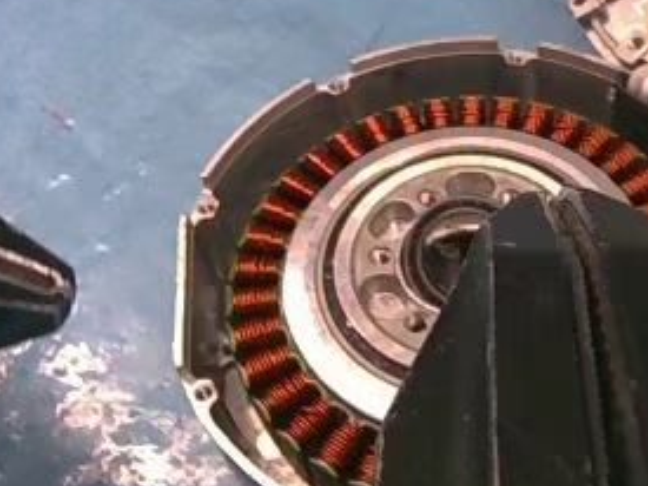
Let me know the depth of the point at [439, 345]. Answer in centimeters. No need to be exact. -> Around 8 cm
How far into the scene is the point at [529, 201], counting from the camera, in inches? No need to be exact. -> Around 4 in
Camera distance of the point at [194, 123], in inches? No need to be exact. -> Around 9 in
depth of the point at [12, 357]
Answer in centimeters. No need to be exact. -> Around 20 cm
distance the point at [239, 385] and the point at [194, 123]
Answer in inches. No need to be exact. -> Around 3 in
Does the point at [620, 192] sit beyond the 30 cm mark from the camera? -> No
